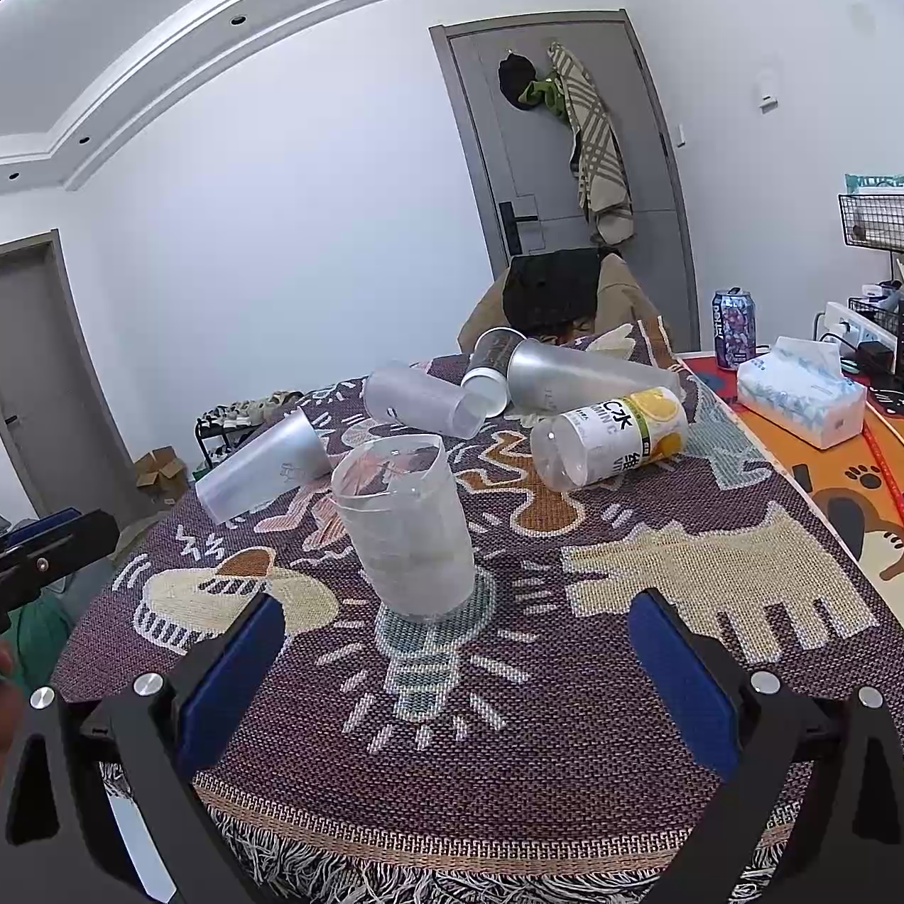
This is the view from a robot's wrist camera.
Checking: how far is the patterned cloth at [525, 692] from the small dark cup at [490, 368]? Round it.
Close to 40 centimetres.

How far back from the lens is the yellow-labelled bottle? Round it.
33 centimetres, roughly.

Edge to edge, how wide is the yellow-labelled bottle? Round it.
My estimate is 6 centimetres.

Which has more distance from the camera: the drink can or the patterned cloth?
The drink can.

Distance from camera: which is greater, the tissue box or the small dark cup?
The small dark cup, I'd say.

